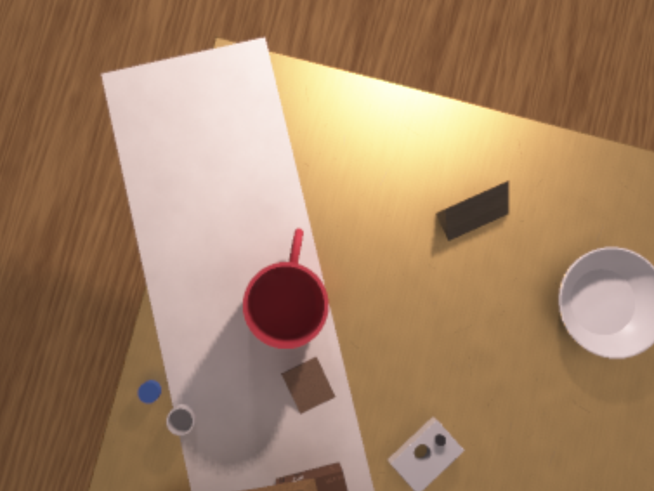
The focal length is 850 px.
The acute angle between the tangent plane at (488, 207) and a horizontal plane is 56°.
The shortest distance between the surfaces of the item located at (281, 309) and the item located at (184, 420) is 112 mm.
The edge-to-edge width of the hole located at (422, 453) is 19 mm.
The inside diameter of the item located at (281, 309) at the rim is 82 mm.
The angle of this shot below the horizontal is 85°.
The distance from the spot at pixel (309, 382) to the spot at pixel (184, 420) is 148 mm.
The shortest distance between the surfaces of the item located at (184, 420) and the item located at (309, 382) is 107 mm.
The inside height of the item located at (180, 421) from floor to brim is 27 mm.
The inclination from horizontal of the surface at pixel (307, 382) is 18°.
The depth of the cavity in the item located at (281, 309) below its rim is 84 mm.
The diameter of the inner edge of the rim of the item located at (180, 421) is 27 mm.
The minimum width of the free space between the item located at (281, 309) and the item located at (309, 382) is 27 mm.
